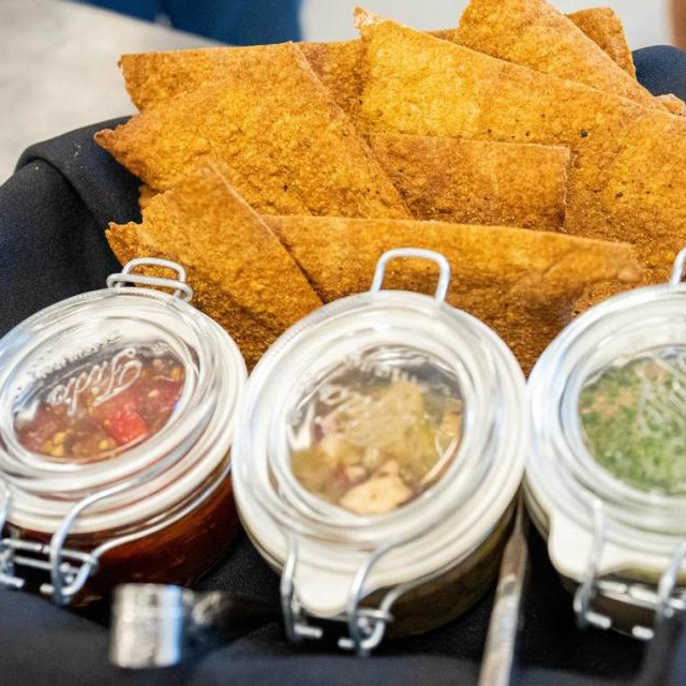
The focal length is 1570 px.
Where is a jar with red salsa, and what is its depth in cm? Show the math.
Position in the image: (106, 438)
Opposite edges: (58, 602), (161, 262)
Size in the image = √((161 - 58)² + (602 - 262)²) = 355 px
Actual size ≈ 10.2 cm
Depth = focal length × actual size / size in the image = 1570 × 10.2 / 355 = 45.1 cm
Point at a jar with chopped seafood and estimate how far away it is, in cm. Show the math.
Position in the image: (381, 462)
Opposite edges: (352, 649), (413, 250)
Size in the image = √((413 - 352)² + (649 - 250)²) = 404 px
Actual size ≈ 10.9 cm
Depth = focal length × actual size / size in the image = 1570 × 10.9 / 404 = 42.4 cm
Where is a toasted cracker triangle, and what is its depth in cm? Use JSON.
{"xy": [556, 114], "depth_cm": 51.0}
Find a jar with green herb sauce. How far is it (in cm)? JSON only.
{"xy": [682, 452], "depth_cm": 40.9}
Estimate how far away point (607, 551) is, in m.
0.397
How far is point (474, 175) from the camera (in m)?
0.506
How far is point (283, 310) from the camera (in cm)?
49.5
